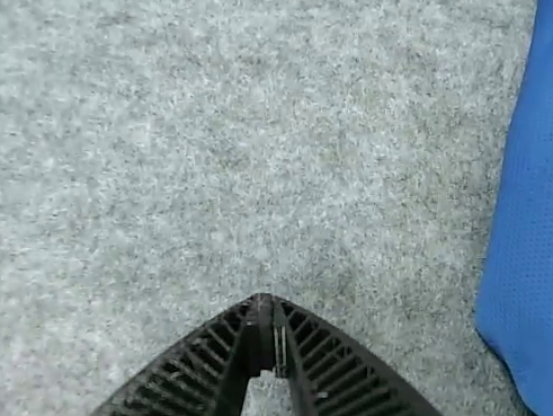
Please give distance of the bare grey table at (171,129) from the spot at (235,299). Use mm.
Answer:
57mm
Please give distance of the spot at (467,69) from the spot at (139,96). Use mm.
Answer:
106mm
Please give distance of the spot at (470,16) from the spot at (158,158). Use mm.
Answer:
113mm
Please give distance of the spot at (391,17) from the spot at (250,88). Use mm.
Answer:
53mm
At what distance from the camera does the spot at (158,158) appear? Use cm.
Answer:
16.0cm
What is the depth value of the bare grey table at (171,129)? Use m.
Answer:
0.163m
